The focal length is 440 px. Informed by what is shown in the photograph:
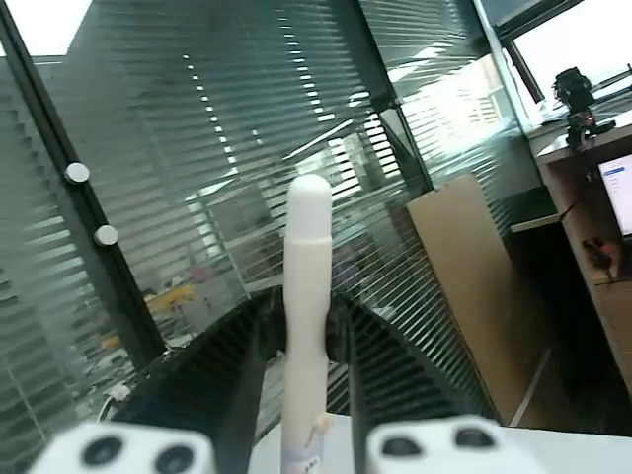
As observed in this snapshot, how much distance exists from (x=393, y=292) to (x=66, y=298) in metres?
0.764

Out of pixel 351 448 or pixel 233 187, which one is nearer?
pixel 351 448

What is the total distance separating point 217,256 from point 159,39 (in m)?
0.442

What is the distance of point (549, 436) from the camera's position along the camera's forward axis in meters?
0.512

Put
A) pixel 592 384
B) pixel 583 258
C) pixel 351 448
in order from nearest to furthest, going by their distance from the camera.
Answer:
pixel 351 448 < pixel 583 258 < pixel 592 384

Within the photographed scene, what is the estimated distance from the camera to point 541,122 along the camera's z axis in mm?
2104

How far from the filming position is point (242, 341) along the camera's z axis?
0.351ft

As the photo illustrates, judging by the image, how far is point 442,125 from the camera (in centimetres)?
157.2

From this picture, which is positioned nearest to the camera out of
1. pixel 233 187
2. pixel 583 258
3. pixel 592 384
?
pixel 233 187

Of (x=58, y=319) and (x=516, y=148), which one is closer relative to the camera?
(x=58, y=319)

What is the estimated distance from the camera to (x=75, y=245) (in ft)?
2.261

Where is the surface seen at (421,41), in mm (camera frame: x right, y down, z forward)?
(347, -709, 1620)

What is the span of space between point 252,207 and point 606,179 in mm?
990

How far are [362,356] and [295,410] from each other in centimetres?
4.3

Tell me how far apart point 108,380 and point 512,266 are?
1.370m

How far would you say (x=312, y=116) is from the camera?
1127 millimetres

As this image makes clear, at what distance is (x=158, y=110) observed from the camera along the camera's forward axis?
0.836 m

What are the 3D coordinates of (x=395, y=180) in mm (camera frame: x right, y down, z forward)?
(206, -168, 1304)

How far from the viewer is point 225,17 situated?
1.010 metres

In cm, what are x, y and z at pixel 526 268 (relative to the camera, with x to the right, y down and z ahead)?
(76.6, 11.7, 169.9)

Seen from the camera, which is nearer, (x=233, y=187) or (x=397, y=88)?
(x=233, y=187)

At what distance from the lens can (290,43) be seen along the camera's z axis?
114.2cm

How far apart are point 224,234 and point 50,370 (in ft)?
1.194
